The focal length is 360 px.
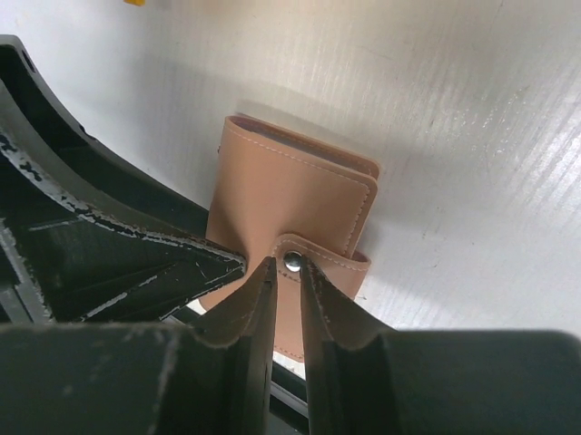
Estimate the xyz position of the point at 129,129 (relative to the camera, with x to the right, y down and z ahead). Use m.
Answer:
(-0.100, -0.057, 0.216)

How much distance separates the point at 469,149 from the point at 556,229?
4.2 centimetres

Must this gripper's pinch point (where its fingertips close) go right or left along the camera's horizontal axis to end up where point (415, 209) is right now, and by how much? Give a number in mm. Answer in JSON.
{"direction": "right", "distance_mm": 53}

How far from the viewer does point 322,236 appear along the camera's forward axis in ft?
0.503

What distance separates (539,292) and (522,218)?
0.030 m

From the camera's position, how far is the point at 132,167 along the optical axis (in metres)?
0.167

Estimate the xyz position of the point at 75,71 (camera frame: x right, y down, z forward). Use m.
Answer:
(-0.138, -0.096, 0.223)

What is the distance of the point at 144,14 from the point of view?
185mm

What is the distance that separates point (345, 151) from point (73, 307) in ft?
0.398

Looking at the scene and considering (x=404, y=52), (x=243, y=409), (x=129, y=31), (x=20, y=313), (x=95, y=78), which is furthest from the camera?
(x=95, y=78)

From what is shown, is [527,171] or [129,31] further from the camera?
[129,31]

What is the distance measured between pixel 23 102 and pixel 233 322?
0.391 feet

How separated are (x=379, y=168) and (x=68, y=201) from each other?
114mm

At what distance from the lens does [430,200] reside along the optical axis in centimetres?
14.5

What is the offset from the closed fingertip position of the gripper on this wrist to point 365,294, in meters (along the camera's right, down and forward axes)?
(0.037, 0.017, 0.023)

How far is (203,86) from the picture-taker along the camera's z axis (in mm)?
181

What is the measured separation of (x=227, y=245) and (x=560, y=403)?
16.1cm

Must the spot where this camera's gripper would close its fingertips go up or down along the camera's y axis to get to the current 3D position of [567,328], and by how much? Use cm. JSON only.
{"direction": "down", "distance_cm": 2.3}

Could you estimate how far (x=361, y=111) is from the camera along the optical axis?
5.80 inches

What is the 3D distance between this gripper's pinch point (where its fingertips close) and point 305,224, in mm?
19

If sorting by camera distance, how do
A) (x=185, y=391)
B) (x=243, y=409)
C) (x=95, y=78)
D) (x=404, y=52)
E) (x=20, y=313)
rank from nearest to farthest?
(x=185, y=391)
(x=243, y=409)
(x=20, y=313)
(x=404, y=52)
(x=95, y=78)

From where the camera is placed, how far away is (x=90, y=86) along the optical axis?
8.71 inches

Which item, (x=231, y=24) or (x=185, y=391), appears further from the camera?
(x=231, y=24)

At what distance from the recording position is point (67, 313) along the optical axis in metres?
0.123

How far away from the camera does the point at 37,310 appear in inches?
4.47

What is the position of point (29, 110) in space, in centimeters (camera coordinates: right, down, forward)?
(-9.8, -4.2, 13.1)
